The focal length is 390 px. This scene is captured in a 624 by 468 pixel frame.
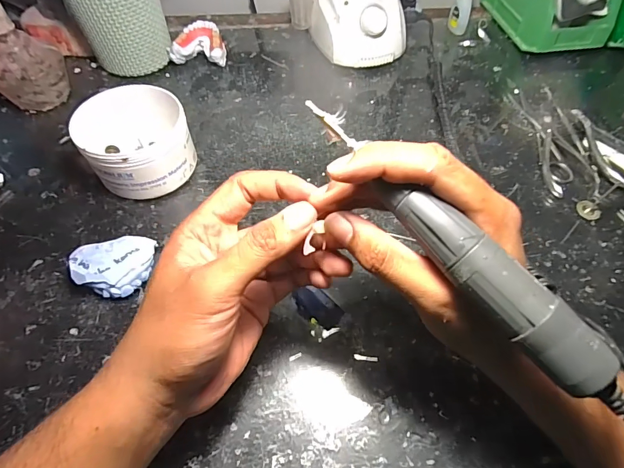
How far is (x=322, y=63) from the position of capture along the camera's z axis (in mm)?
497

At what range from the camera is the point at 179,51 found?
0.48 metres

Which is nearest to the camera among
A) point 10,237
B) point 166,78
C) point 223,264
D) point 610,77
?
point 223,264

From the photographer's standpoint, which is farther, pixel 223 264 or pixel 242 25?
pixel 242 25

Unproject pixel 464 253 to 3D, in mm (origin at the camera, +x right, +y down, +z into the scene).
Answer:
(66, 8, 162)

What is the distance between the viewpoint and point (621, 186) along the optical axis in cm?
36.1

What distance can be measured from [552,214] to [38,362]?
1.465 ft

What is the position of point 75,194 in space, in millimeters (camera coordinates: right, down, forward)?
(-220, -37, 379)

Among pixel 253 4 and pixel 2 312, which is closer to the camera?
pixel 2 312

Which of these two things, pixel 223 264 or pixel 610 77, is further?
pixel 610 77

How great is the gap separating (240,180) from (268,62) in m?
0.33

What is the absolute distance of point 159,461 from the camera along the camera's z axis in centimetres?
25.6

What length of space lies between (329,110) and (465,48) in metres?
0.23

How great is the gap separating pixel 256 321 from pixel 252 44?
420 millimetres

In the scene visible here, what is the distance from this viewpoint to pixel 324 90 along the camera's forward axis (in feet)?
1.54

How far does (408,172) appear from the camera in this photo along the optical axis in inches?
6.53

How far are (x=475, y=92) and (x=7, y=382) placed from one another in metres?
0.53

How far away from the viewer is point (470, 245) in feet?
0.53

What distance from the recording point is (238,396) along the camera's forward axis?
0.904 ft

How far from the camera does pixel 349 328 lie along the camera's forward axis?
0.30 metres

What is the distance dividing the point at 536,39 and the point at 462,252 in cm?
47.3

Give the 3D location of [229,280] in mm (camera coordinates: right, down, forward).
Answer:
(-39, 22, 187)

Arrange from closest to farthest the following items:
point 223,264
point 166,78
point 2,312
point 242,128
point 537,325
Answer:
point 537,325 < point 223,264 < point 2,312 < point 242,128 < point 166,78
